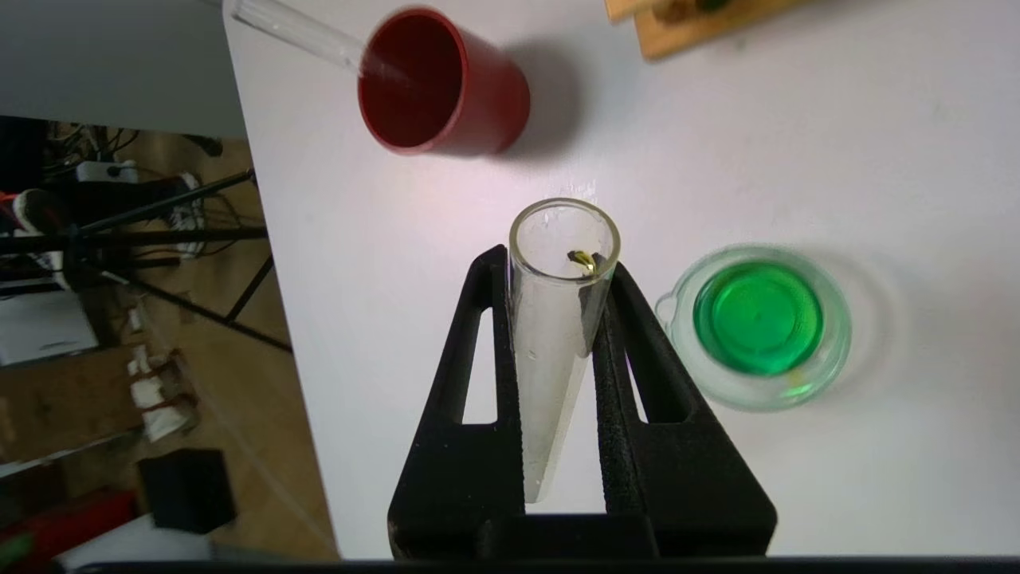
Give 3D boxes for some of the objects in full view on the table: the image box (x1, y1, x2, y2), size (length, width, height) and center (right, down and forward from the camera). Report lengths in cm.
1. red cup: [359, 7, 530, 155], [8.1, 8.0, 9.4], [-3.6, -12.6, 33.6] cm

